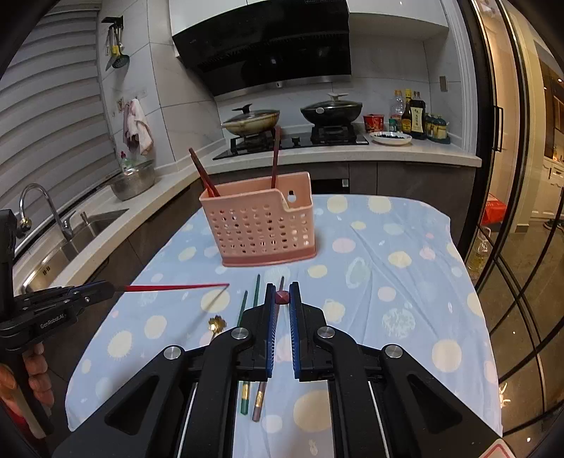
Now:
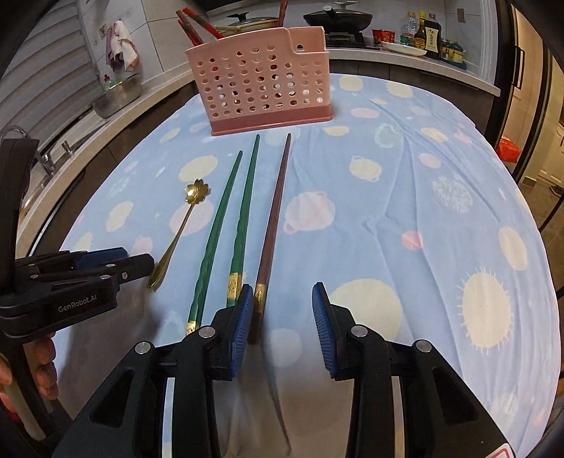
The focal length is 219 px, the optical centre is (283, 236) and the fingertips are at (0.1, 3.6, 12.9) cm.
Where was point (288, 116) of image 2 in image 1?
[282, 256]
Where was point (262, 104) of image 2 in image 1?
[261, 249]
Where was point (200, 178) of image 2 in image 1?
[218, 314]
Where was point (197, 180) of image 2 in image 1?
[217, 316]
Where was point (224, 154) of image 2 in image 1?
[234, 291]
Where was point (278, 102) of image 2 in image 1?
[273, 247]
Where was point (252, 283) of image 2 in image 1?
[255, 387]
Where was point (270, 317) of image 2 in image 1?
[265, 408]
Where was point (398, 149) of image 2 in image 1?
[362, 287]
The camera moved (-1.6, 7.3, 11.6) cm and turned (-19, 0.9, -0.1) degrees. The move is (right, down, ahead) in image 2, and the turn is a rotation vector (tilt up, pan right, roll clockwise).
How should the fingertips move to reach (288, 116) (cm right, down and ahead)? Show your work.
Same point in image 1: (282, 256)
Lens distortion: too large to triangulate
Depth by eye: about 27.5 cm
Right of the camera: about 0.8 cm
Down from the camera: about -17.0 cm
From the fingertips = (right, down, depth) - fingertips = (0.8, -17.0, 27.5) - (0.1, 3.6, 12.9) = (0.7, -20.6, 14.6) cm
If I closed now, would that point be between the fingertips? no
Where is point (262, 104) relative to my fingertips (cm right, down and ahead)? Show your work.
Same point in image 1: (261, 249)
Lens distortion: too large to triangulate
Depth by eye: about 25.9 cm
Right of the camera: about -2.8 cm
Down from the camera: about -18.0 cm
From the fingertips = (right, down, depth) - fingertips = (-2.8, -18.0, 25.9) - (0.1, 3.6, 12.9) = (-2.9, -21.6, 13.0) cm
If I closed now, would that point be between the fingertips? no
